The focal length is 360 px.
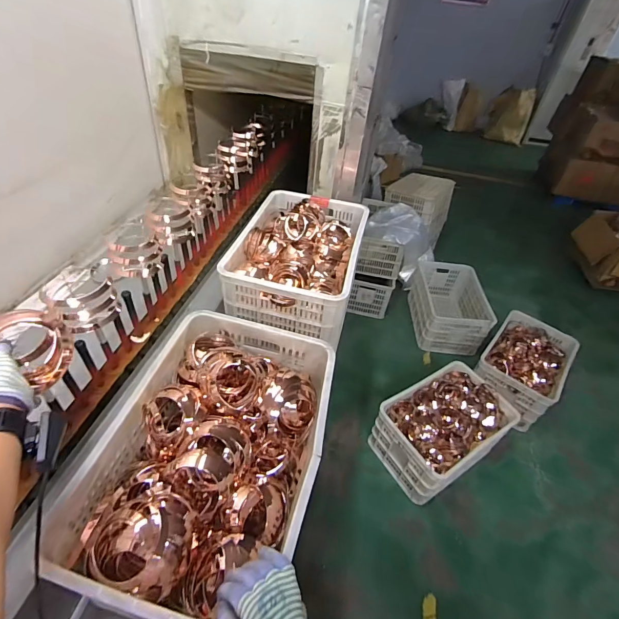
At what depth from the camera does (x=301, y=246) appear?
1.115m

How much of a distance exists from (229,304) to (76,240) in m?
0.569

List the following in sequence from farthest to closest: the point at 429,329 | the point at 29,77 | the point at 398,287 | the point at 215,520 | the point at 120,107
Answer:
the point at 398,287, the point at 429,329, the point at 120,107, the point at 29,77, the point at 215,520

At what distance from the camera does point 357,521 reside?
1.488m

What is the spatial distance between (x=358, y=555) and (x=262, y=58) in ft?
6.037

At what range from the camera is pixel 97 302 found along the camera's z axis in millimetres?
679

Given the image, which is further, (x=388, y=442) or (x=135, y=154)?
(x=388, y=442)

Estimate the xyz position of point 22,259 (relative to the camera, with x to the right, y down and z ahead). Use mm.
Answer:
(-800, -140, 994)

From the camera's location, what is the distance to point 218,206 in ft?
4.041

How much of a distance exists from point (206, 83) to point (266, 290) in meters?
0.841

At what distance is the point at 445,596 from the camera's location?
1.306 metres

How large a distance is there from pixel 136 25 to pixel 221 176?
1.863ft

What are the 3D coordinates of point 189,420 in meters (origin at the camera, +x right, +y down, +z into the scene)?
(-0.224, 0.207, 0.673)

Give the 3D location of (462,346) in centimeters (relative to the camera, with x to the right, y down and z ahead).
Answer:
(89.1, 21.3, 210.3)

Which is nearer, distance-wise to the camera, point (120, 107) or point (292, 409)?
point (292, 409)

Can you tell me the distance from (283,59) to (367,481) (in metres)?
1.661

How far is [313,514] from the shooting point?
1.503m

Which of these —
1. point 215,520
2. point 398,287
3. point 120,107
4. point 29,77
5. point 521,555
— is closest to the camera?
point 215,520

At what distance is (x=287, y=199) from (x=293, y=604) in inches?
46.46

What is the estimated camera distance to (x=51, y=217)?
105.0cm

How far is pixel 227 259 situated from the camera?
1005 millimetres

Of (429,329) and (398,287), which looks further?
(398,287)

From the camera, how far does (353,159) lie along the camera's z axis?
1303 millimetres
